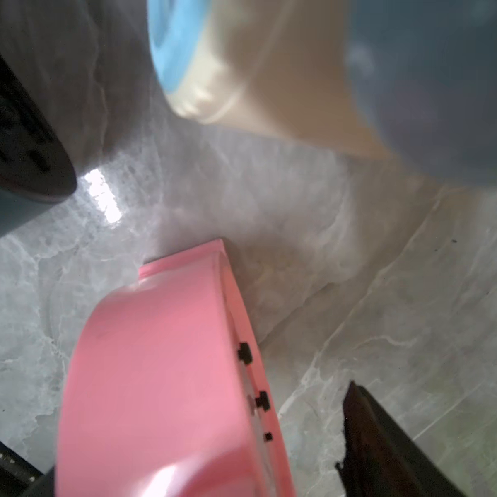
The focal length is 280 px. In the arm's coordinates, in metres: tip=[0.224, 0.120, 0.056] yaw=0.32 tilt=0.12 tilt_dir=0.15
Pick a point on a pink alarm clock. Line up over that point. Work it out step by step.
Pink alarm clock: pixel (159, 366)
Spot straight below the gripper: (225, 299)
Offset right in the picture ≈ -0.022 m
Offset up in the picture ≈ 0.030 m, after correcting for the viewing angle (in raw pixels, the point is below the landing spot)
Picture right, in the arm's axes = (cos(yaw), sin(yaw)) = (cos(0.32), sin(0.32)) = (0.949, 0.315)
Picture up, in the arm's axes = (-sin(yaw), cos(yaw)) = (-0.315, 0.949)
Move = offset right × picture right + offset up × picture up = -0.022 × (0.949, 0.315) + 0.030 × (-0.315, 0.949) = (-0.030, 0.022) m
Goal = tip + move = (0.224, 0.120) + (-0.030, 0.022) = (0.194, 0.142) m
Distance to move = √((-0.030)² + 0.022²) = 0.037 m
Lined up before the move (within 0.02 m)? 0.037 ≥ 0.02, so no
